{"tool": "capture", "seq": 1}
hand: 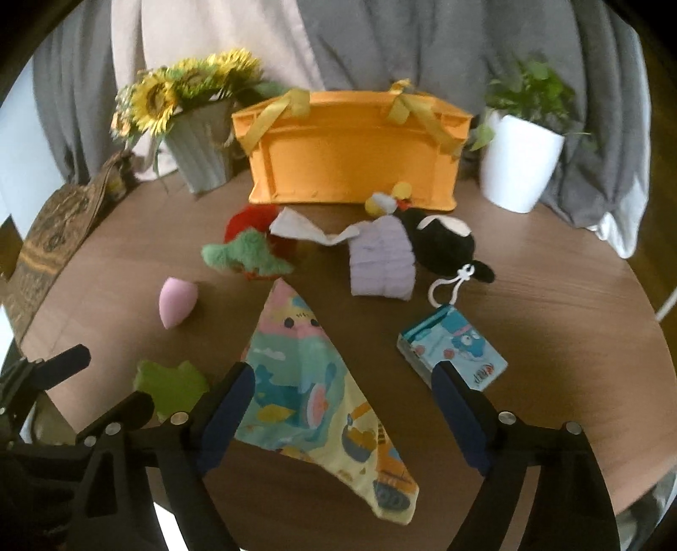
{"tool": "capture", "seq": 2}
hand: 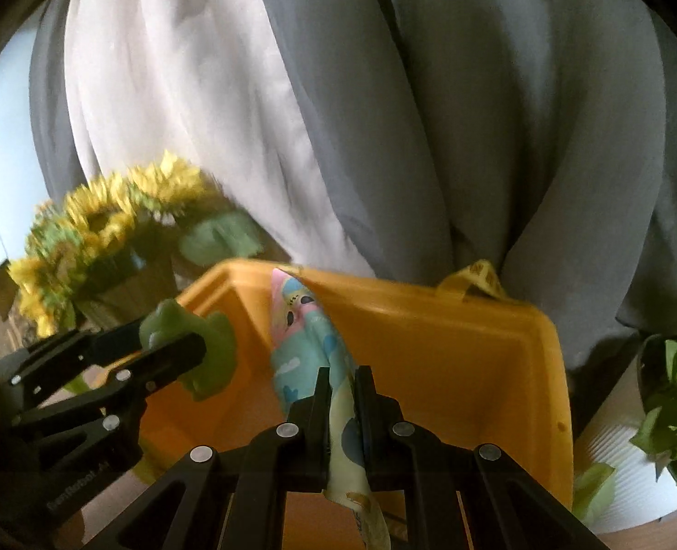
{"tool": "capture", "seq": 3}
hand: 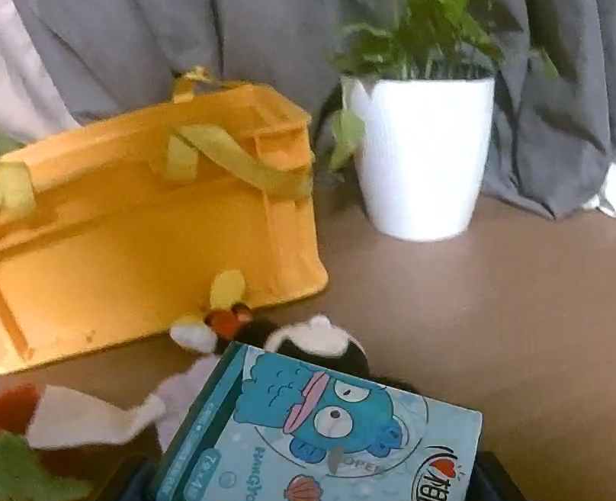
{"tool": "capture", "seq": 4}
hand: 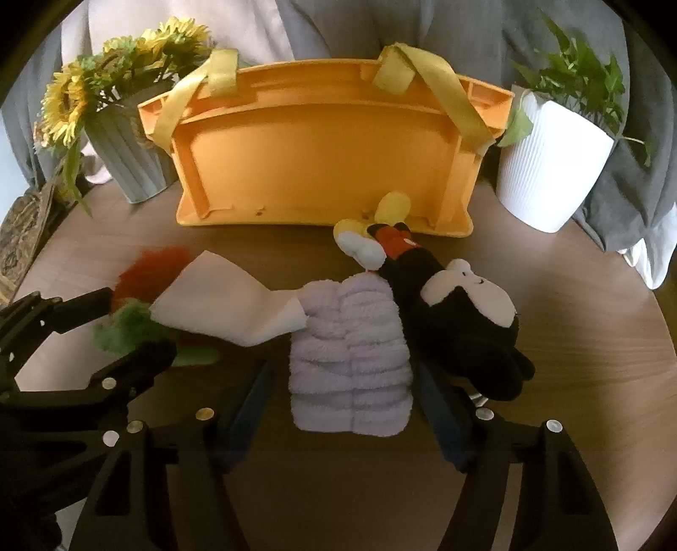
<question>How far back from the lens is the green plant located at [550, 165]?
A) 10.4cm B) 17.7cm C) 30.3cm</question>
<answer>B)</answer>
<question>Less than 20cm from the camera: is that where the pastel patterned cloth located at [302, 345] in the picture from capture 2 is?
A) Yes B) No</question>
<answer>A)</answer>
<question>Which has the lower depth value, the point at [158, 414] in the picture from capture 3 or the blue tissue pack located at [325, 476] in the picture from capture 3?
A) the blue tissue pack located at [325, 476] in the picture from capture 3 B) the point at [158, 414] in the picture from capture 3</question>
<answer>A)</answer>
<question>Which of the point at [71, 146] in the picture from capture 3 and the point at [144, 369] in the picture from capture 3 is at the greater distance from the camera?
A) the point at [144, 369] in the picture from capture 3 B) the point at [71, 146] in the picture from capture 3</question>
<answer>B)</answer>
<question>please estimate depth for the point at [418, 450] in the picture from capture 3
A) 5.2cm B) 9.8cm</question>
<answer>B)</answer>
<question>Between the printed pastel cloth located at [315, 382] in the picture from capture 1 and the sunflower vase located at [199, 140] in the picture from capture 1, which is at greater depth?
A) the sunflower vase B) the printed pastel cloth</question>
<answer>A)</answer>
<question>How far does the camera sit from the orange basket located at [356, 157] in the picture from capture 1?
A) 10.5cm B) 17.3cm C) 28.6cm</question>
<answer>C)</answer>
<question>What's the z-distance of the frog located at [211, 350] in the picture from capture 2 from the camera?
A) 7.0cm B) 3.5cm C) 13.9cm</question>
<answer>C)</answer>
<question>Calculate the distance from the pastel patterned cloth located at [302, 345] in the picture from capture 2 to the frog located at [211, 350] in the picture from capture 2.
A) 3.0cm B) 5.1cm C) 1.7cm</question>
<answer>B)</answer>
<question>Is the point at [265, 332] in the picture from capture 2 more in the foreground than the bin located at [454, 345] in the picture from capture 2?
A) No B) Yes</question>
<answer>A)</answer>
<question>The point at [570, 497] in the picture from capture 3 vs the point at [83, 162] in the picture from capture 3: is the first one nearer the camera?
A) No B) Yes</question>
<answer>B)</answer>
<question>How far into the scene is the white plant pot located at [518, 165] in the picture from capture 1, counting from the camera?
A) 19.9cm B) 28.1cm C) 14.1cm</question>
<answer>B)</answer>
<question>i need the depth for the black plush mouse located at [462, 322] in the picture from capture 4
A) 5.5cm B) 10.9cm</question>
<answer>B)</answer>
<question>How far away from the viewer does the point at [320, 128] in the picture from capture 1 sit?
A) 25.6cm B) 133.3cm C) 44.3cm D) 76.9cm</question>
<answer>A)</answer>
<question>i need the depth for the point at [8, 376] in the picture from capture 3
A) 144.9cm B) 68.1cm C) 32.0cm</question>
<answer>C)</answer>
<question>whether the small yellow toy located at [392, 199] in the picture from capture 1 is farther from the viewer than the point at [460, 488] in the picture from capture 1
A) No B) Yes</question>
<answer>B)</answer>
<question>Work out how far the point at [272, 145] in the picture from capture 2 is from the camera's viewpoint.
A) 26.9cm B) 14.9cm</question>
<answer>A)</answer>
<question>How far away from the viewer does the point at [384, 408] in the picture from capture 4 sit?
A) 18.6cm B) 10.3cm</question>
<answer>B)</answer>
